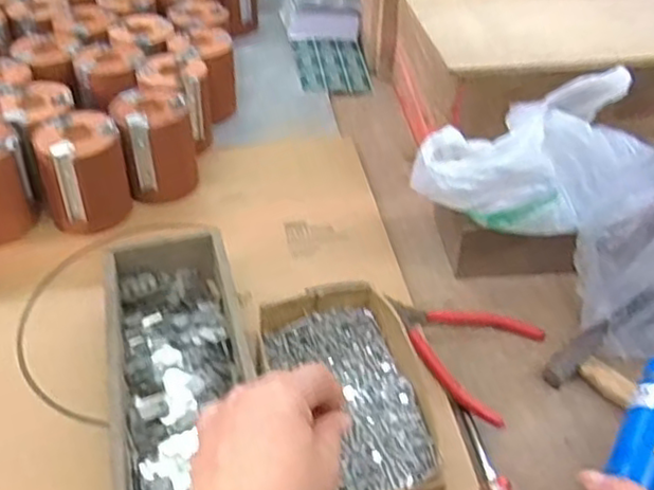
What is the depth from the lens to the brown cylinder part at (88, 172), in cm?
69.4
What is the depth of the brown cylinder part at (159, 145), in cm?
73.8
